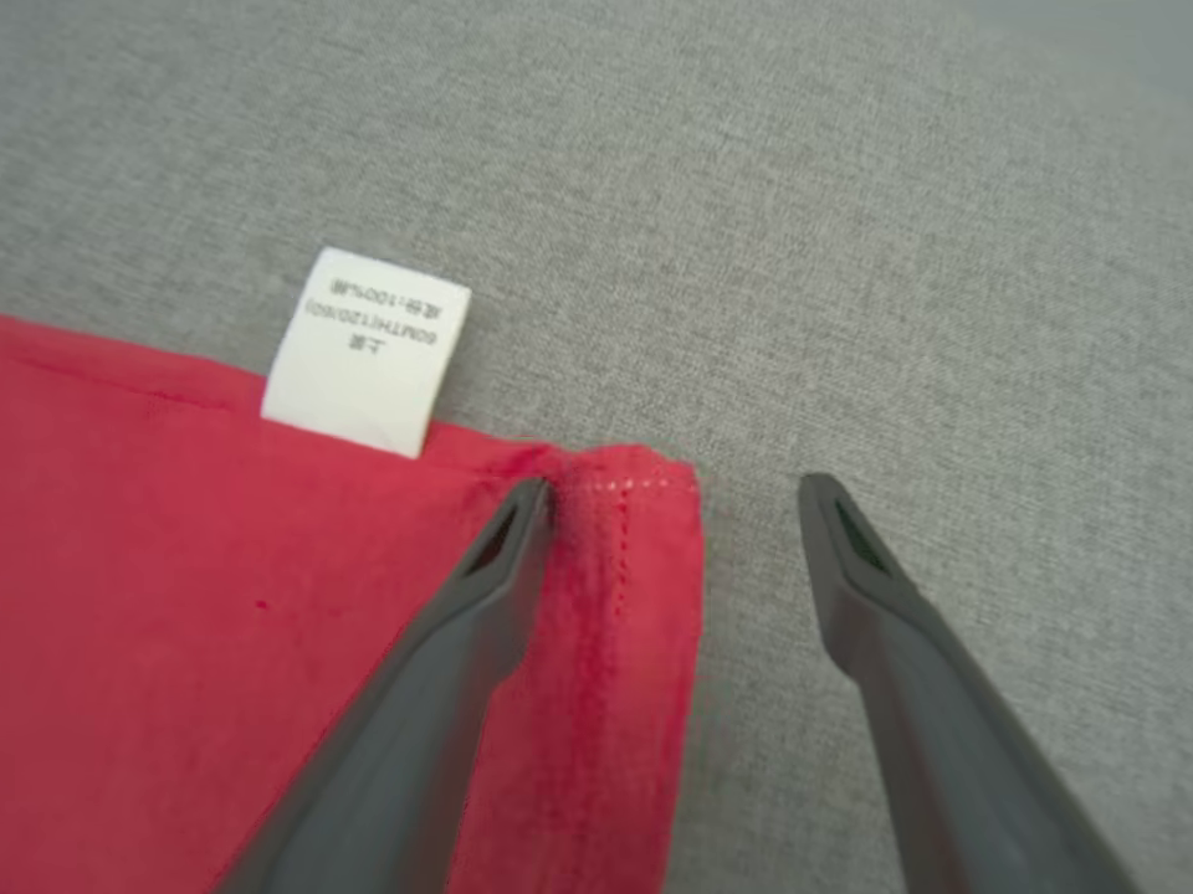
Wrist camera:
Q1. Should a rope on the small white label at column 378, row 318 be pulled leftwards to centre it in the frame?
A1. No.

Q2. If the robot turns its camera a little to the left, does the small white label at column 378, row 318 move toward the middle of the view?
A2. Yes.

